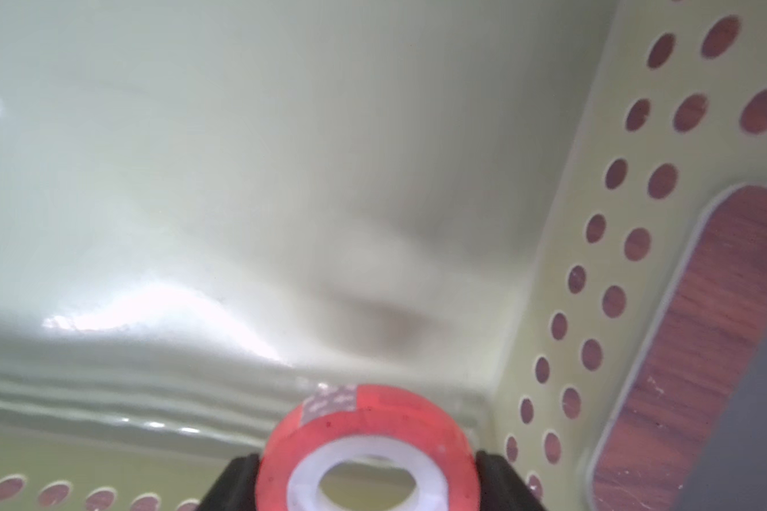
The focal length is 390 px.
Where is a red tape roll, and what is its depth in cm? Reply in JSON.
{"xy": [347, 422], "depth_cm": 8.3}
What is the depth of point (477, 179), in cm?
13.3
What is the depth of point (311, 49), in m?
0.118
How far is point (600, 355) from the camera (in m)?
0.109
